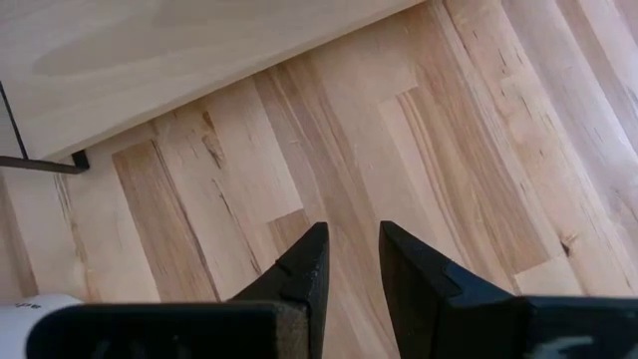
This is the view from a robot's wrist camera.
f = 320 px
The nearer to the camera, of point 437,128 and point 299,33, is point 299,33.
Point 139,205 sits 10.3 inches from the camera.
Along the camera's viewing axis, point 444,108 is 10.5 inches out.
